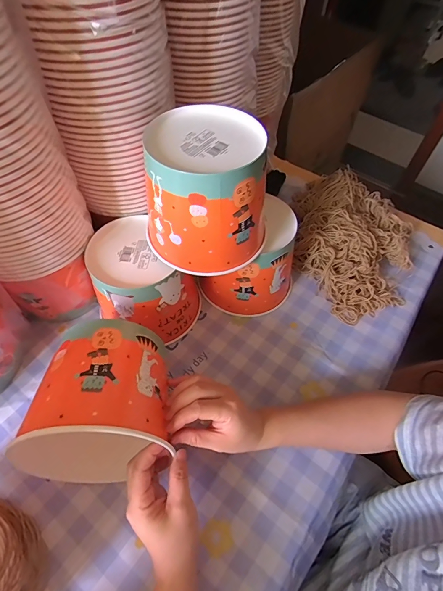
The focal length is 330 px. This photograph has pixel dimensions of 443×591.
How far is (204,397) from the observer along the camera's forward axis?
0.339 metres

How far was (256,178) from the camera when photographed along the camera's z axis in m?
0.342

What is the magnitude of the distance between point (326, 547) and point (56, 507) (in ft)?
1.210

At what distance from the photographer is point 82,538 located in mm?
367

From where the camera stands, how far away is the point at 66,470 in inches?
14.06

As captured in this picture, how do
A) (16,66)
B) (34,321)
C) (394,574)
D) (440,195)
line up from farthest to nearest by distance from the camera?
(440,195), (34,321), (394,574), (16,66)

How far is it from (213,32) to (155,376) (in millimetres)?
414

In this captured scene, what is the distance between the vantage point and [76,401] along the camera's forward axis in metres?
0.299

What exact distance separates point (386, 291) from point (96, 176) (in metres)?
0.483

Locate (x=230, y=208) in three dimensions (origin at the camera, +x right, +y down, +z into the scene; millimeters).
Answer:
(9, -91, 342)

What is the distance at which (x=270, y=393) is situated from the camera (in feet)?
1.536

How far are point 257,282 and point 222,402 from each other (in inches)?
7.74

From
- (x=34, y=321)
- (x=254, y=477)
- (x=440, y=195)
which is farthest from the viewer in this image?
(x=440, y=195)

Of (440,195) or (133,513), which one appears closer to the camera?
(133,513)

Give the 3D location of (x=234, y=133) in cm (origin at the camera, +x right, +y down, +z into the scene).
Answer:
(1.5, -17.9, 35.9)

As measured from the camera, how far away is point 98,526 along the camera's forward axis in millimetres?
373

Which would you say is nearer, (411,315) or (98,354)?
(98,354)

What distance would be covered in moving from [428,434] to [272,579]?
0.749ft

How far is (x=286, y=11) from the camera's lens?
0.506 m

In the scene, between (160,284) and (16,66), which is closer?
(16,66)

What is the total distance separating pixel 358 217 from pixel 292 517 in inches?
19.10

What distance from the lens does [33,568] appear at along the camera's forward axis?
13.72 inches

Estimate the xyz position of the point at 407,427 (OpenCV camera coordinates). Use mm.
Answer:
(216, 153, 378)
